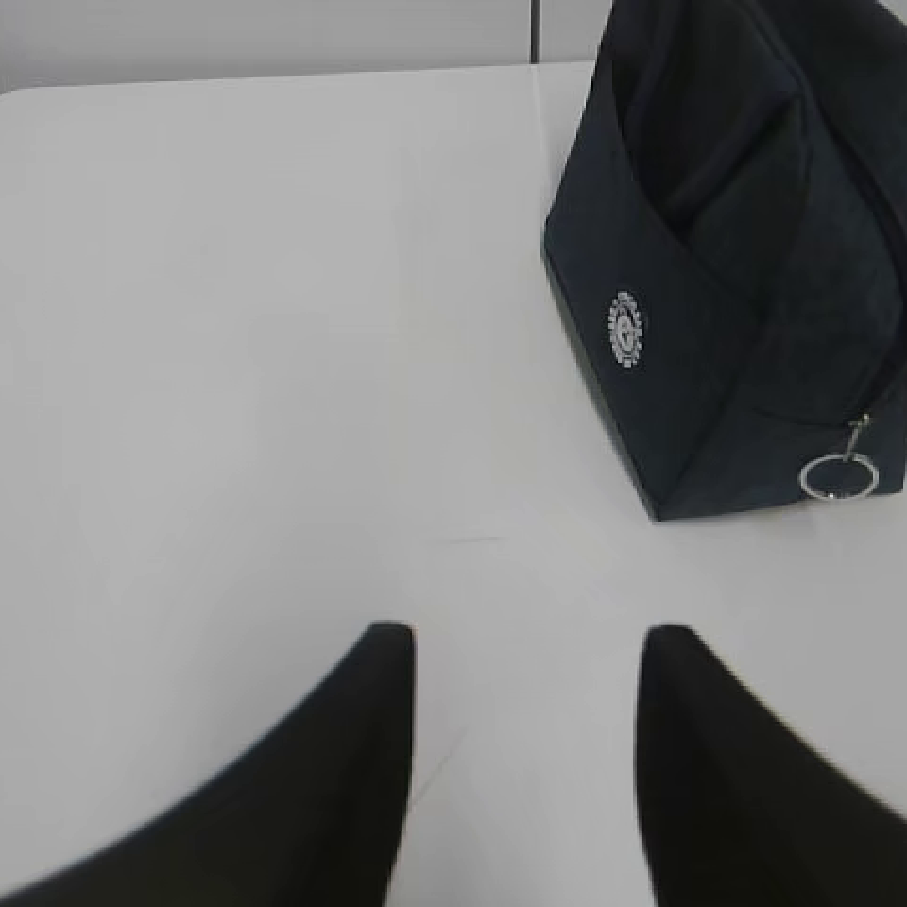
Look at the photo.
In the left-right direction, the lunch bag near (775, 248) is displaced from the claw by 8.1 cm to the right.
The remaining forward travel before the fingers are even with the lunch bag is 19.9 cm.
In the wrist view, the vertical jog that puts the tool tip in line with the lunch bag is 2.1 cm up.
